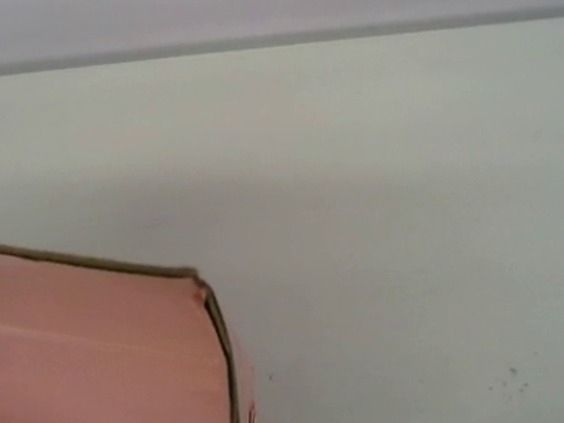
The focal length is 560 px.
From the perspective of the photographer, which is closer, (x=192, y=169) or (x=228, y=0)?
(x=192, y=169)

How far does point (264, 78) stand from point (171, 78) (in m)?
0.071

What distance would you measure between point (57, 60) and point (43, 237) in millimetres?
200

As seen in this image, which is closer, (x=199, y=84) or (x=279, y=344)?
(x=279, y=344)

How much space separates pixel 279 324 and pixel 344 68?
0.664 feet

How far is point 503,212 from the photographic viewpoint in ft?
1.014

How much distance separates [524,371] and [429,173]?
12.3cm

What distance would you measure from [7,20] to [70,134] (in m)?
0.129

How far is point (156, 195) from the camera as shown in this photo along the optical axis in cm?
33.9

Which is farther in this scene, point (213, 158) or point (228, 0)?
point (228, 0)

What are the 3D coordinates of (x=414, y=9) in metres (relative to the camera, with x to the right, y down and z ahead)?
(0.097, -0.151, 0.432)

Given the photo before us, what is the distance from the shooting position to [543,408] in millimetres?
242

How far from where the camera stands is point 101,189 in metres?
0.347

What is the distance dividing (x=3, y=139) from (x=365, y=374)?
30.2 cm

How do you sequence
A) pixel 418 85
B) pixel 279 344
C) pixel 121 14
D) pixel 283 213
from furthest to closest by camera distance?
1. pixel 121 14
2. pixel 418 85
3. pixel 283 213
4. pixel 279 344

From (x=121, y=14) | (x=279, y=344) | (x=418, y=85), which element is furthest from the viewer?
(x=121, y=14)

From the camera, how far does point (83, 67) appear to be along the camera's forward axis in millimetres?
434

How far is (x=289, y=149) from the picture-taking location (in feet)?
1.162

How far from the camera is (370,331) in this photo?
271 mm

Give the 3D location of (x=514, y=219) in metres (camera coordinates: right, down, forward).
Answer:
(0.123, 0.005, 0.306)

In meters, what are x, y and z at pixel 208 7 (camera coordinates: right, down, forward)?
(-0.057, -0.155, 0.427)

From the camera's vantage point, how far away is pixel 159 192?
34.1cm

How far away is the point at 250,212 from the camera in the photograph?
32.4 cm
